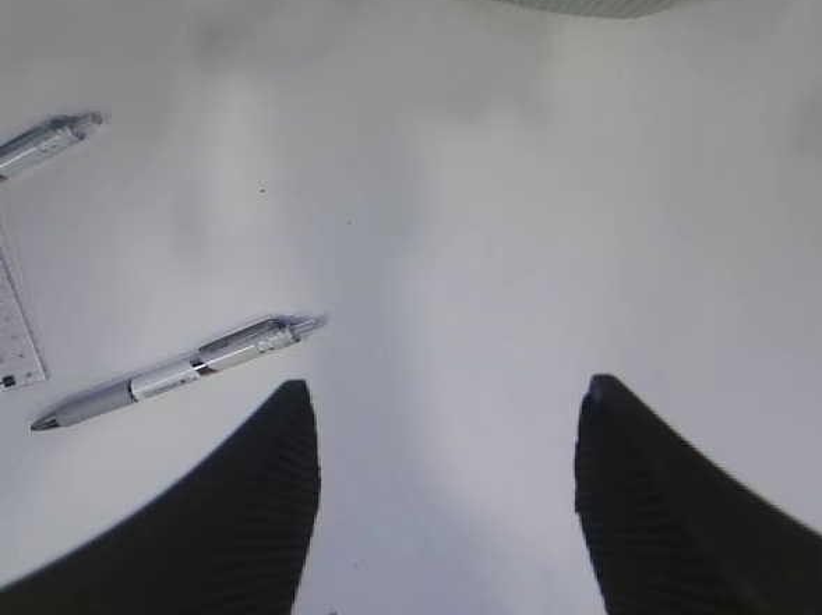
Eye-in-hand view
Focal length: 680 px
Would you say the ruler located at (23, 370) is left or right of the gripper? left
hmm, the blue-grey pen located at (271, 335)... left of my hand or right? left
